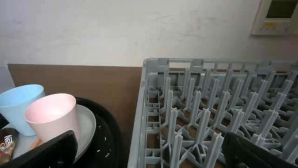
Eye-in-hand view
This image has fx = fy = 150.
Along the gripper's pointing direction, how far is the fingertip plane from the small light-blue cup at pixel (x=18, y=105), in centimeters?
Approx. 14.4 centimeters
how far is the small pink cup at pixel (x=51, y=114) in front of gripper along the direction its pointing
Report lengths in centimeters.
Approx. 16.0 centimeters
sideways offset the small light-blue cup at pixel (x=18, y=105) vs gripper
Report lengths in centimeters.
Left 22.1 centimeters
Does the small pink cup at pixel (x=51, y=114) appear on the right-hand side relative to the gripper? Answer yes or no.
No
